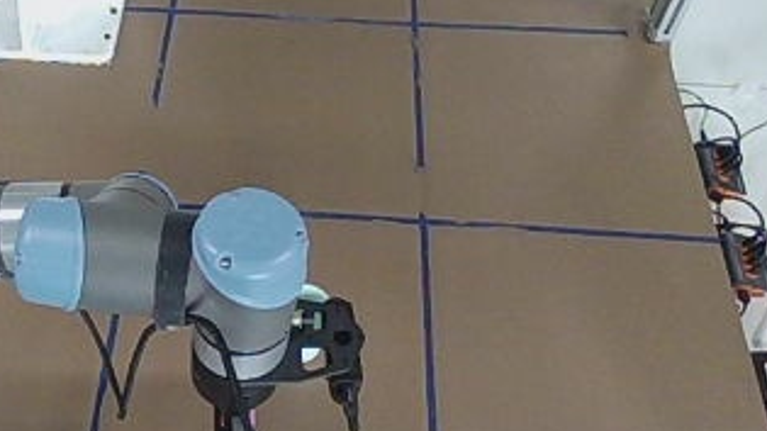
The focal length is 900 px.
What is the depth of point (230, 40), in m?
1.45
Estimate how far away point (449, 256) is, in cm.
120.1
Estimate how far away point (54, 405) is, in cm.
108.2
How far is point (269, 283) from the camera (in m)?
0.57
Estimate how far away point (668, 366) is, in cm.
111.2
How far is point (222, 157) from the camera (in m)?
1.30
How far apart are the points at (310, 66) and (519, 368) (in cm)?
57.8
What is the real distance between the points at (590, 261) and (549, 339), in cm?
14.6
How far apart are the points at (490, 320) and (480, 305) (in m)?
0.02
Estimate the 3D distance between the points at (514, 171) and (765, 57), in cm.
63.1
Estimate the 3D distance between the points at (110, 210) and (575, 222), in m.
0.83
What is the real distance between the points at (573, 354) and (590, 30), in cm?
60.0
